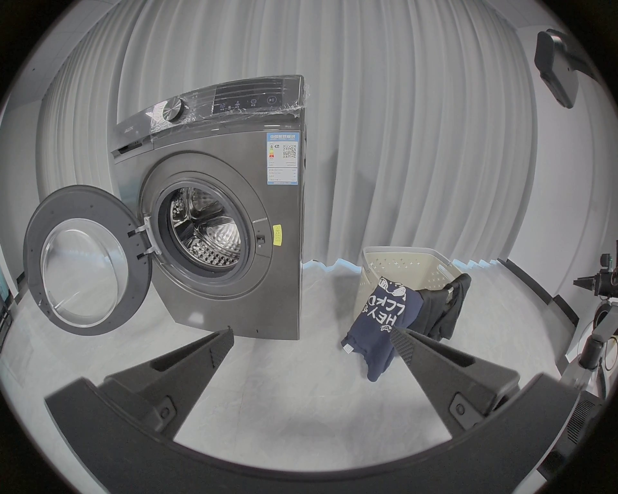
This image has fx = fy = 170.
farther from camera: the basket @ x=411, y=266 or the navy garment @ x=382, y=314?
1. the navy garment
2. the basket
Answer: 2
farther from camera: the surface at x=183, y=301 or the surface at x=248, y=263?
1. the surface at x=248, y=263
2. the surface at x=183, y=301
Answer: 2
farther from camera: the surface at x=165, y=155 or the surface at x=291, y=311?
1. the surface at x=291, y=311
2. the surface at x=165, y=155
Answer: 1
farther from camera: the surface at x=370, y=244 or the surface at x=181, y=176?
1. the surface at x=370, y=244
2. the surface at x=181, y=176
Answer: 1
